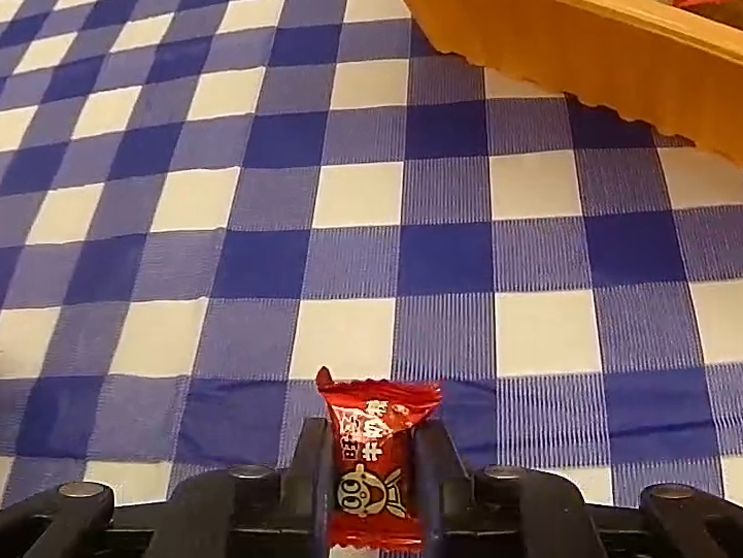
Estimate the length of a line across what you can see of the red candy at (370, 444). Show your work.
True span ~ 3.2 cm
Endpoints: (358, 546), (379, 380)
Span in the image = sqrt((379 - 358)**2 + (546 - 380)**2) = 167 px
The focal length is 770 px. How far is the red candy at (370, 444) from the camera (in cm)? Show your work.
Distance from the camera = focal length * true span / span in the image = 770 * 3.2 / 167 = 14.8 cm
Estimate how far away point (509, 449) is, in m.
0.19
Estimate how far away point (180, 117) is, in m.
0.29
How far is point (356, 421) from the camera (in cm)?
13.9
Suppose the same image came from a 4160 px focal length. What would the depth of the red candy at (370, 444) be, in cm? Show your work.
Distance from the camera = focal length * true span / span in the image = 4160 * 3.2 / 167 = 79.7 cm
